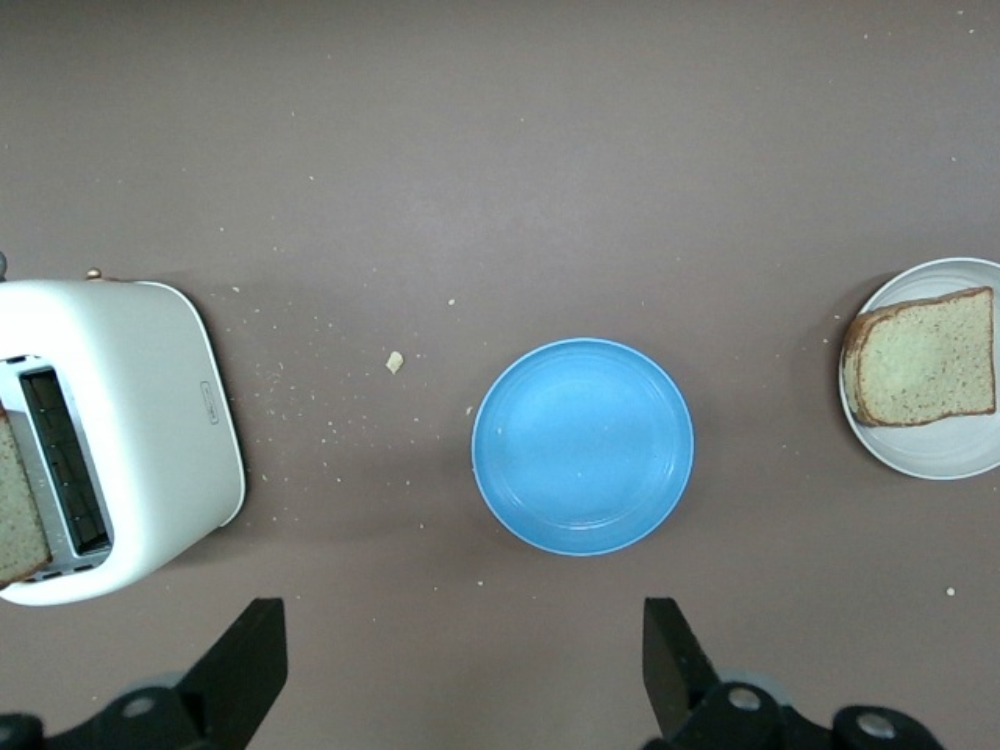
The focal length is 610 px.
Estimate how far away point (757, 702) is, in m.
0.101
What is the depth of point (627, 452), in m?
0.557
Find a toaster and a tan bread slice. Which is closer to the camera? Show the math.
Toaster: at (113, 397), depth ≈ 40.2 cm
Tan bread slice: at (917, 355), depth ≈ 52.2 cm
Compare the depths: 40.2 < 52.2
Closer to the camera: toaster
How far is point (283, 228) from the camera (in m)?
0.540
